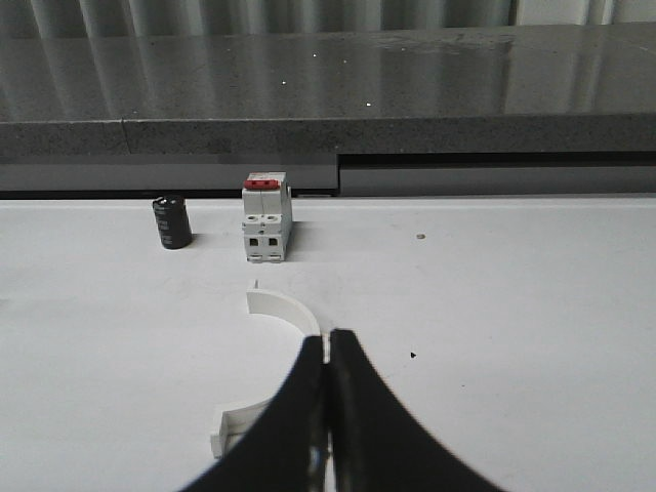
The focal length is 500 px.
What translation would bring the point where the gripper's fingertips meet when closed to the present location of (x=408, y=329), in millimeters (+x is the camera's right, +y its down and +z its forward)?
(61, 40, 266)

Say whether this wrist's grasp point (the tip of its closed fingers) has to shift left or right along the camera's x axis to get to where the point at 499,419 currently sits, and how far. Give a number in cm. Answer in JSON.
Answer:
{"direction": "right", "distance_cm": 10.3}

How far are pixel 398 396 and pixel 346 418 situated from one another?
260 millimetres

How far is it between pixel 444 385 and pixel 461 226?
0.221 m

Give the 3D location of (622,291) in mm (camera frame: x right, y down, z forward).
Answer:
(242, 47, 414)

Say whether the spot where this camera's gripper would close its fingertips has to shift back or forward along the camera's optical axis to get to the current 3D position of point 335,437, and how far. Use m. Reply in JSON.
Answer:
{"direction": "back", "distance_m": 0.021}

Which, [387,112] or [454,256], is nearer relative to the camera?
[454,256]

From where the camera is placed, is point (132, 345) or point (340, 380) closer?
point (340, 380)

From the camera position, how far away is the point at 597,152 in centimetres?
53.9

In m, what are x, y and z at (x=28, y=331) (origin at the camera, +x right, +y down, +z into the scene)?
(-0.233, 0.077, 0.401)

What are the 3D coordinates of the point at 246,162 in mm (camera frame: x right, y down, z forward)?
(-88, -80, 565)

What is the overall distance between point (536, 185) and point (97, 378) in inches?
18.54

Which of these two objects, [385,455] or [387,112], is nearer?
[385,455]

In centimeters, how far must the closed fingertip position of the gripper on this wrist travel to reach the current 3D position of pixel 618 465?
24.6

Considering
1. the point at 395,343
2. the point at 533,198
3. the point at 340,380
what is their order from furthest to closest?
the point at 533,198, the point at 395,343, the point at 340,380

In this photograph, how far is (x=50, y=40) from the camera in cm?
103.3

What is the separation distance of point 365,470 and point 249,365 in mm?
304

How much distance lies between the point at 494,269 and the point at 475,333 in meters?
0.092

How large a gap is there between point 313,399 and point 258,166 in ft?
1.640

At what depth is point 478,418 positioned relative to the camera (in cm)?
31.0

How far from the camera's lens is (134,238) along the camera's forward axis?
52.4cm

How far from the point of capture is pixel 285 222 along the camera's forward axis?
0.475 m

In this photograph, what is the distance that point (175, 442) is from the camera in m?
0.304

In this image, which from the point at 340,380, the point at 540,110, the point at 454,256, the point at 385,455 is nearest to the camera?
the point at 385,455

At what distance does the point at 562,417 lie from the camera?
0.308m

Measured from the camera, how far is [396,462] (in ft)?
0.217

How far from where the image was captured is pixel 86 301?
1.415 ft
